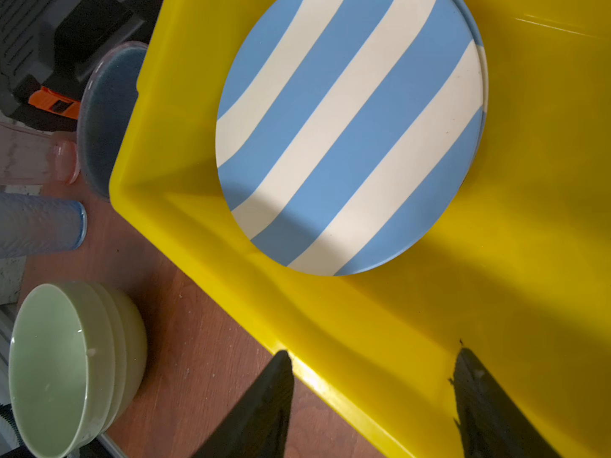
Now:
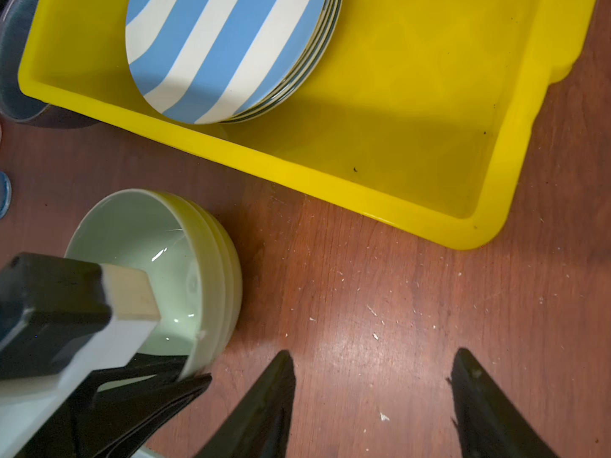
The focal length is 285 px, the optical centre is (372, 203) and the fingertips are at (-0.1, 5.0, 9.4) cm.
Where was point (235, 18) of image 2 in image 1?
[344, 145]
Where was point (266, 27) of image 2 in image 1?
[383, 170]
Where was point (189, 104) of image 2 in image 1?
[280, 234]
